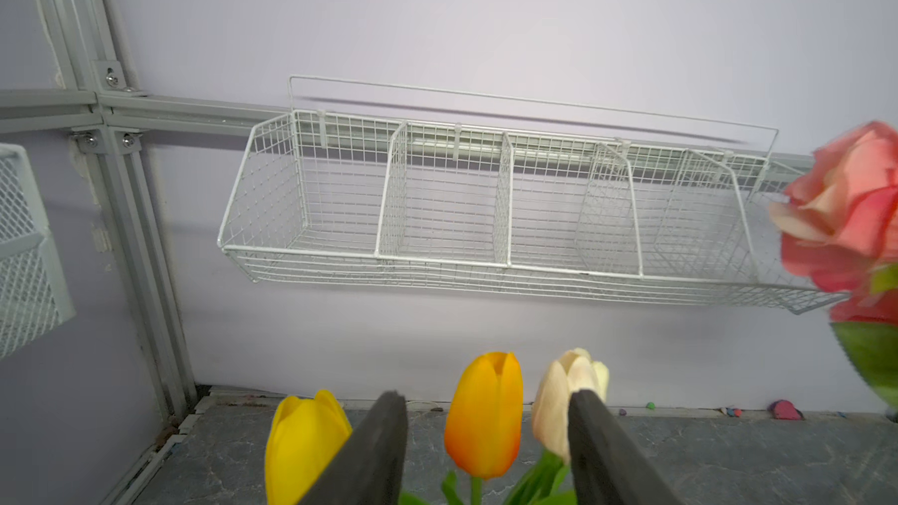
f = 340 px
Looking at the image, how far left or right of the fingertips is the cream tulip @ 556,387? Round it.
Right: 3 centimetres.
how far forward along the gripper's pointing direction is the cream tulip @ 556,387 relative to the finger tips
Round it.
Approx. 4 centimetres.
In this picture, the yellow tulip @ 310,432 is left of the gripper or right?
Left.
